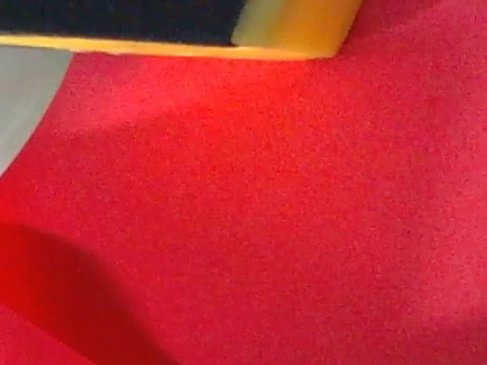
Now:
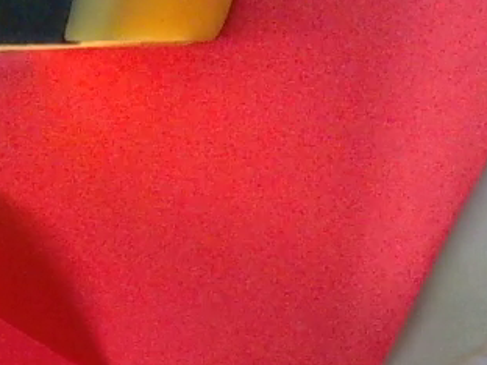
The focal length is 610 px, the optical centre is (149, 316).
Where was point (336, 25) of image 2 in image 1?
[457, 48]
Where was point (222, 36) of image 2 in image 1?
[341, 53]
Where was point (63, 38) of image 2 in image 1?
[229, 39]
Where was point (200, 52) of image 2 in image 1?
[317, 68]
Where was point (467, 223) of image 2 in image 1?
out of view
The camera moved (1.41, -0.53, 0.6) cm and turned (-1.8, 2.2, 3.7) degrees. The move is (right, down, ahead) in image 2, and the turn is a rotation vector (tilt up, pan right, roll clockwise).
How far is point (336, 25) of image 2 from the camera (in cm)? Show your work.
Match in image 1: (457, 48)
Lens distortion: too large to triangulate
Depth ≈ 8.7 cm
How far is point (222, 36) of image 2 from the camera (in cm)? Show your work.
Match in image 1: (341, 53)
Lens distortion: small
Corrected for the turn = (341, 53) rotated by (1.8, -2.2, -3.7) degrees = (300, 22)
Shift in x = 300 − 222 = 78 px
Pixels from centre = 300 − 149 = 151 px
Depth = (focal length × move right − pixels from centre × move ahead) ÷ shift = (610 × 1.41 − 151 × 0.6) ÷ 78 = (860.1 − 90.6) ÷ 78 = 769.5 ÷ 78 = 9.9 cm
